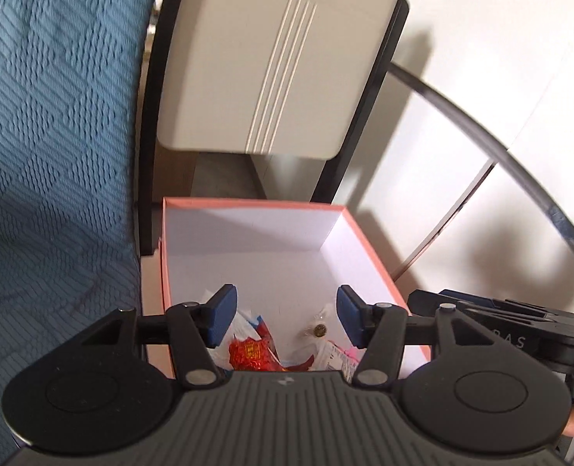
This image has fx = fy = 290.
the blue textured cushion at pixel column 47, row 135 depth from viewpoint: 266 millimeters
the red foil snack pack at pixel column 251, row 352 or point column 293, row 306 in front: The red foil snack pack at pixel column 251, row 352
nearer of point column 490, row 211 and point column 434, row 105: Point column 490, row 211
